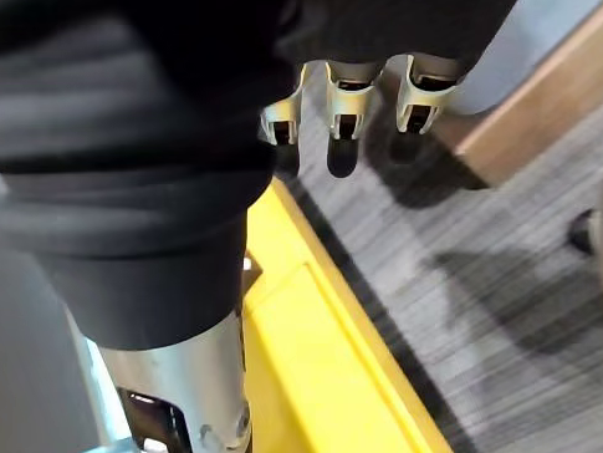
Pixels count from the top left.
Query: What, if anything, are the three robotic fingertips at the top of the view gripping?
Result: The three visible fingertips do not appear to be gripping anything.
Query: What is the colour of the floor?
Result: Grey
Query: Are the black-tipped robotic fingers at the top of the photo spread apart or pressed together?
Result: Spread apart
Query: Estimate how far from the lens the spot at x=485, y=372 is. Report lengths in mm. No need to be exact. Don't use digits.
Result: Five hundred sixty millimetres
Query: Distance of the yellow board @ x=321, y=405 relative to the spot at x=522, y=233? Report lengths in mm. No need to be exact. Don't use digits.
Result: Three hundred seventy-five millimetres
Query: Find out if the spot at x=180, y=319 is farther than 39 millimetres from the camera
Result: Yes
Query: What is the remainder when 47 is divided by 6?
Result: The remainder when 47 is divided by 6 is 5.
Query: Tell me which of the spot at x=16, y=20 and the yellow board @ x=321, y=405 sits nearer to the lens.
Result: The spot at x=16, y=20
